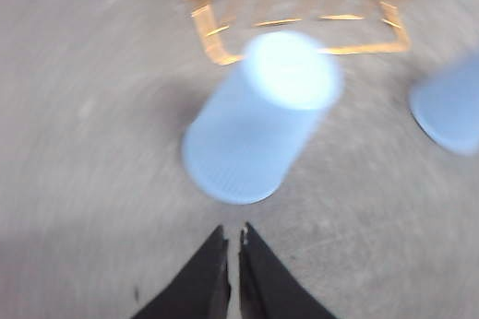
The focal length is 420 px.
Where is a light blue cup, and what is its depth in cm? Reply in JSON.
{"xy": [253, 126], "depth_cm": 25.1}
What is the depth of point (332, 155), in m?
0.36
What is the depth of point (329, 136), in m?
0.37
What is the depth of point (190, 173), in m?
0.31
